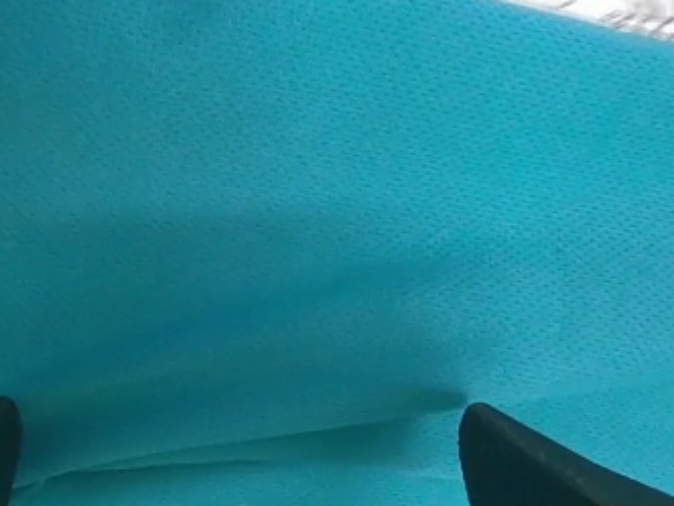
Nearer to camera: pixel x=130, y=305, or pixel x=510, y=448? pixel x=510, y=448
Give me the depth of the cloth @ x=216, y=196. ~14.4 cm
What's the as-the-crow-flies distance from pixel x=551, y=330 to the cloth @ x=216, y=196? ~7.3 cm
